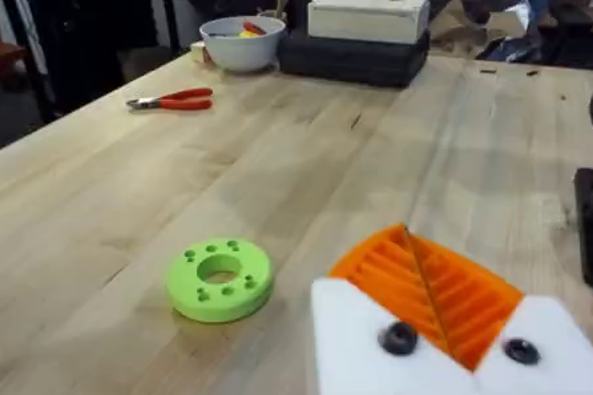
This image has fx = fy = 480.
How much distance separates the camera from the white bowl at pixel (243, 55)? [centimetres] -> Roughly 83.5 centimetres.
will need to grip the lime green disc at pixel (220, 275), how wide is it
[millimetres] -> 85 millimetres
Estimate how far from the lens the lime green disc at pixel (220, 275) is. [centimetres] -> Looks like 42.3 centimetres.
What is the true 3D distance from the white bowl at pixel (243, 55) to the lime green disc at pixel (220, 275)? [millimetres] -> roughly 530 millimetres
